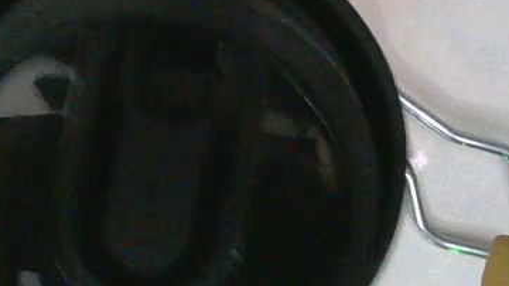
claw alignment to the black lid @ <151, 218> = 1 cm to the left / 1 cm up
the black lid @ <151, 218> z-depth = 9 cm
